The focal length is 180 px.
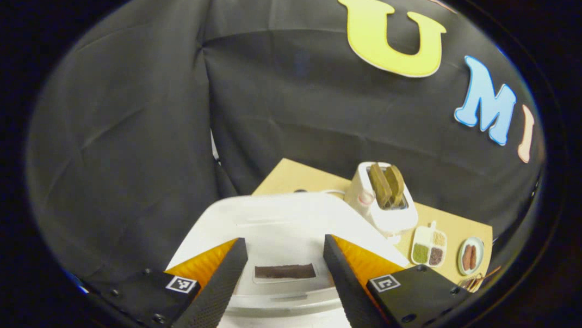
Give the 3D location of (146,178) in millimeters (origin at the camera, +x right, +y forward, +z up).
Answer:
(-480, 430, -57)

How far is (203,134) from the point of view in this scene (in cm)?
56.5

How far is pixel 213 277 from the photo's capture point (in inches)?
3.09

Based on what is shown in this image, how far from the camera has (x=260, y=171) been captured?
0.687 m

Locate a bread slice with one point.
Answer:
[385, 199]

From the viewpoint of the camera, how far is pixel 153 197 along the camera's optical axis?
46.0cm

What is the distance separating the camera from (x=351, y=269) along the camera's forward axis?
0.089 m

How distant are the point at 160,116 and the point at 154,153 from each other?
0.138 m

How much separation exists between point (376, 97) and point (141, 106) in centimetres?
66.3

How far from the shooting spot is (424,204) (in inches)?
19.46

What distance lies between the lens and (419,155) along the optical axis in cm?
40.6

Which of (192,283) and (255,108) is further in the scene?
(255,108)

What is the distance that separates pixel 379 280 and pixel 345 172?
0.505m

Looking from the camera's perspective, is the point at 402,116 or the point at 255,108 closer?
the point at 402,116

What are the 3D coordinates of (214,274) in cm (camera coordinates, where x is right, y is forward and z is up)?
(-4.8, 8.2, -8.0)

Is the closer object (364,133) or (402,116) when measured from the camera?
(402,116)

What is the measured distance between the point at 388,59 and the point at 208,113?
0.598 m

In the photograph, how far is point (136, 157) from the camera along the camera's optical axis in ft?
1.273
